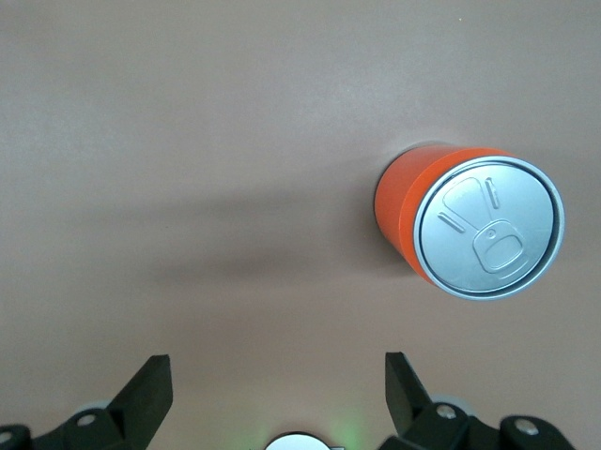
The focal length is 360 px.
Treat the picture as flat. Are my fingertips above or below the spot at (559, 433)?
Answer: In the picture, the fingertips are above the spot at (559, 433).
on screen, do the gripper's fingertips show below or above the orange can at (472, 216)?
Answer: In the photo, the gripper's fingertips are below the orange can at (472, 216).
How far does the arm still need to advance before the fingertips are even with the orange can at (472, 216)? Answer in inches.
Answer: Roughly 9.3 in.
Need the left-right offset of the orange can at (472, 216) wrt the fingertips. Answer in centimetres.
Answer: It comes to 19.9 cm right.
